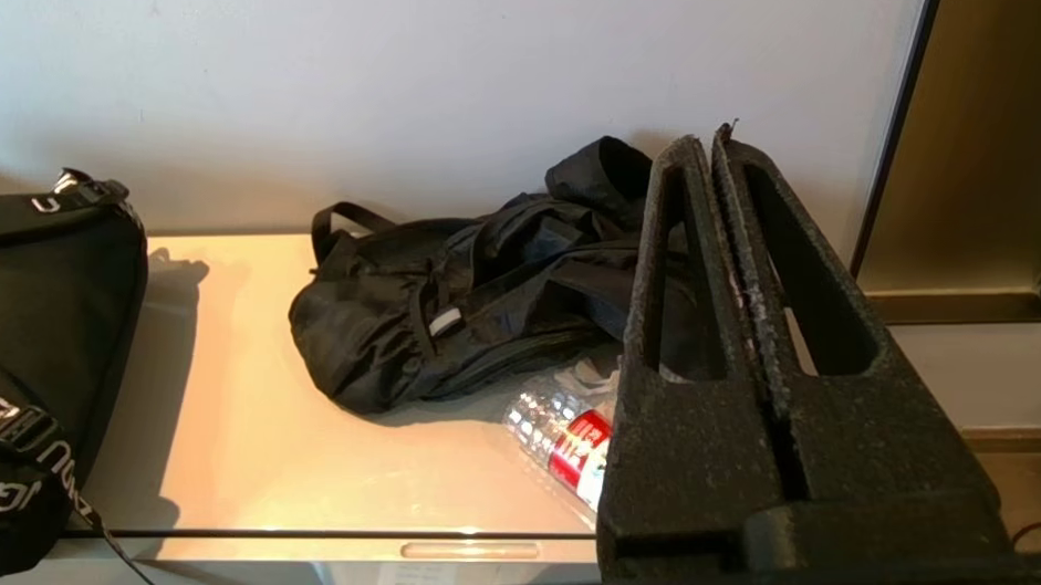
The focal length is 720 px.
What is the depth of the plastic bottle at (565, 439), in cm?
66.5
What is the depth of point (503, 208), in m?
0.805
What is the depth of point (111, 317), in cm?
67.5
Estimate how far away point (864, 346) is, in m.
0.090
